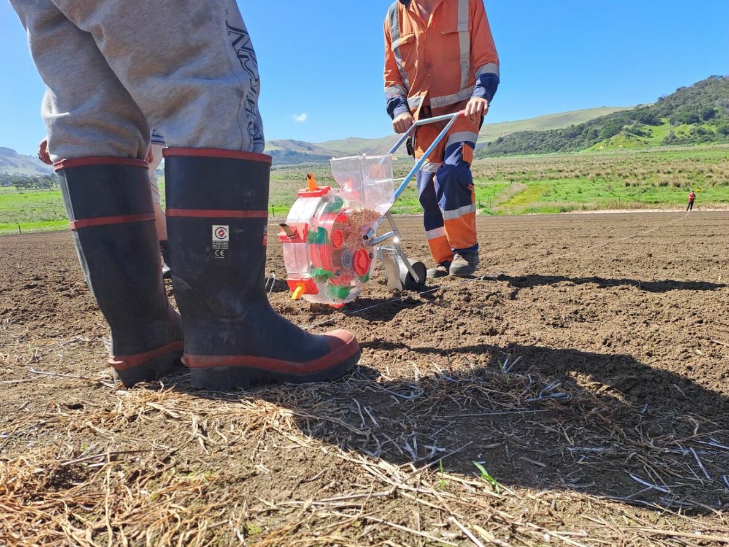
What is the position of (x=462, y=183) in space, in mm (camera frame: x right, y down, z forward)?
(682, -628, 3516)

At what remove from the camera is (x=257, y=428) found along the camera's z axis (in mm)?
1480

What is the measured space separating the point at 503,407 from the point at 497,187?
3508cm

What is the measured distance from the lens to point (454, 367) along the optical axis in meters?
2.01

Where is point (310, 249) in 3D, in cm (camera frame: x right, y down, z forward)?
(-28, -12, 261)

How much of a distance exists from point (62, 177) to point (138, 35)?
58 cm

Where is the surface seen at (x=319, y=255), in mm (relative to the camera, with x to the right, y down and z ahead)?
(-233, -92, 2609)

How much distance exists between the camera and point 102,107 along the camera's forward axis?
169 centimetres

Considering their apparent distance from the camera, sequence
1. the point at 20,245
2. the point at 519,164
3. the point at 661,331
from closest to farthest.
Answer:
the point at 661,331 < the point at 20,245 < the point at 519,164

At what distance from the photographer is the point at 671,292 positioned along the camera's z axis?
3.03 metres

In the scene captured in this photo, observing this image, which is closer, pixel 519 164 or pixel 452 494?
pixel 452 494

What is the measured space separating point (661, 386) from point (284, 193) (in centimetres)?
4505

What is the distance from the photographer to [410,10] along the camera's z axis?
3.77 m

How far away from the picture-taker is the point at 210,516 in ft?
3.63

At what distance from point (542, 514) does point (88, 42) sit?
1935 mm

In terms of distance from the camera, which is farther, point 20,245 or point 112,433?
point 20,245

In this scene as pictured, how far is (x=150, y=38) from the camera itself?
1488 mm

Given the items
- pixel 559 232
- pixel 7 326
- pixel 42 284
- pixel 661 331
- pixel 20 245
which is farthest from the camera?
pixel 20 245

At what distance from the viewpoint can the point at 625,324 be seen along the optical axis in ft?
8.05

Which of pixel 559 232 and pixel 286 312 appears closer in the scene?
pixel 286 312

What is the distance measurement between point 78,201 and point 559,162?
7525cm

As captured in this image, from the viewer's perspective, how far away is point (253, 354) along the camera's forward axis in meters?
1.73

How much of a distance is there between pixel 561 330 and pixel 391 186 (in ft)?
4.17
